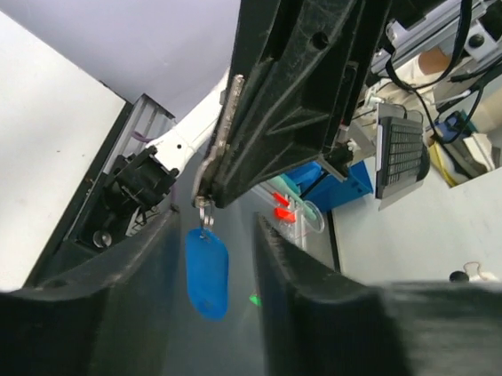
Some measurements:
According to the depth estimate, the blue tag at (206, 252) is 142 millimetres from the camera.
